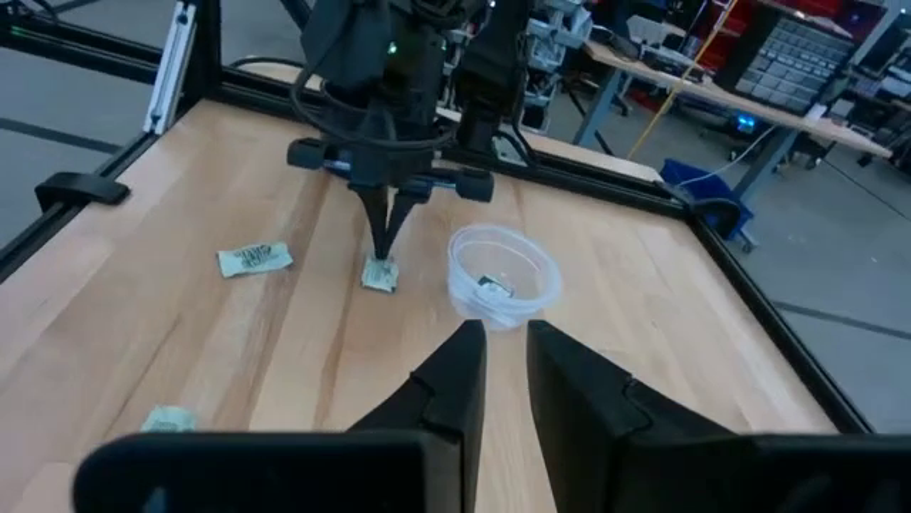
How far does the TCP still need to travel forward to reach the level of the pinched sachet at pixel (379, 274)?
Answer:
About 0.296 m, forward only.
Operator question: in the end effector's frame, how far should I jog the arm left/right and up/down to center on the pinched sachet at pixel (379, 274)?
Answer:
Go 0.084 m to the left and 0.107 m down.
